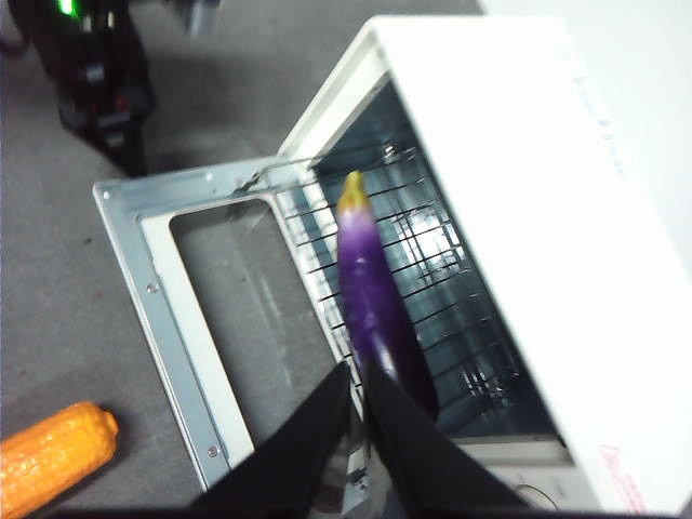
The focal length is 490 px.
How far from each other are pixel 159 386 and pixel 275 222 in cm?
17.4

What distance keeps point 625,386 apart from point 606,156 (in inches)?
7.18

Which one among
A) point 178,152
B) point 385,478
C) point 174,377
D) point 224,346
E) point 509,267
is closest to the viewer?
point 385,478

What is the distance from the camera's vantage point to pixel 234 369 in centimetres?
39.7

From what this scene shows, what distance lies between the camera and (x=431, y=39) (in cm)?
32.8

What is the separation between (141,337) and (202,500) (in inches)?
13.23

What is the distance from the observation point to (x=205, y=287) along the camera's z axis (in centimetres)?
40.7

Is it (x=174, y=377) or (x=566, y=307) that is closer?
(x=566, y=307)

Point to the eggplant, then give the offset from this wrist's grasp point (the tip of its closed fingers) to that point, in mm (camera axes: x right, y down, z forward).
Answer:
[372,297], offset (12, -1, 221)

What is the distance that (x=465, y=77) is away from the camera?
33.1cm

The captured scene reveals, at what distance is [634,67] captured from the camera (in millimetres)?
596

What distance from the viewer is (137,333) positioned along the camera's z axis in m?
0.371

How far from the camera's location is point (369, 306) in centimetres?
34.3

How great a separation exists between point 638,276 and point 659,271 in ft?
0.098

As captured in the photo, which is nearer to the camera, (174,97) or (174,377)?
(174,377)

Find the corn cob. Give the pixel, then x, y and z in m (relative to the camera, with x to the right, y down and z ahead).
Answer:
(54, 455), at (-0.176, 0.116, 0.286)

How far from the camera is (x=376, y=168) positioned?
0.464 m

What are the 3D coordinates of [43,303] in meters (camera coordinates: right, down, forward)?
(-0.220, 0.032, 0.347)

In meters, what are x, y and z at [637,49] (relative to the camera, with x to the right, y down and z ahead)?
(0.339, -0.251, 0.587)
